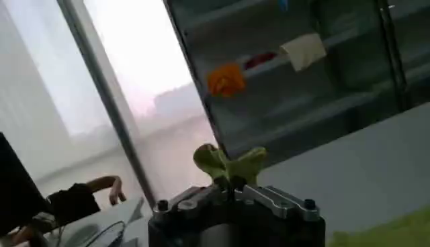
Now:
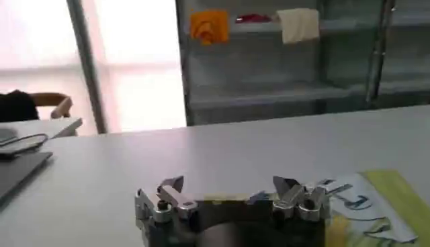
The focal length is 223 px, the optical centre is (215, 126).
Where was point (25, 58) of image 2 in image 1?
[76, 153]
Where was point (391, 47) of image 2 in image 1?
[401, 35]
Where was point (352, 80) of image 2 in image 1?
[375, 80]
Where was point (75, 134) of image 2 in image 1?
[142, 215]
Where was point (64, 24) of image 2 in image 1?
[101, 115]
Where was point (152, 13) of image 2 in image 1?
[170, 82]
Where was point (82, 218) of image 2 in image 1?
out of view
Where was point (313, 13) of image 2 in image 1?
[314, 36]
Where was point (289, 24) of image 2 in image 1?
[295, 53]
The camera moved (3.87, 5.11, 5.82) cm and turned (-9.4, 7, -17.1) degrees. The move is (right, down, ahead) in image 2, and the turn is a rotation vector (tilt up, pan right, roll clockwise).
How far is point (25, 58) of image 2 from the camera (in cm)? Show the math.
Same point in image 1: (76, 153)
Lens distortion: small
Corrected for the turn = (76, 153) rotated by (9.4, -7, 17.1) degrees = (37, 67)
Parallax in x = 37 - 25 = 12 px
Pixels from centre = 37 - 215 = -178 px
Depth = (focal length × move right - pixels from centre × move ahead) / parallax = (223 × 3.87 - (-178) × 5.82) / 12 = (863.01 - (-1035.96)) / 12 = 1898.97 / 12 = 158.2 cm
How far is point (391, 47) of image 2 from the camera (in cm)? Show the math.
Same point in image 1: (401, 35)
Lens distortion: small
Corrected for the turn = (401, 35) rotated by (9.4, -7, 17.1) degrees = (390, 56)
Parallax in y = 56 - 47 = 9 px, too small to triangulate
Estimated depth ≈ 157.9 cm
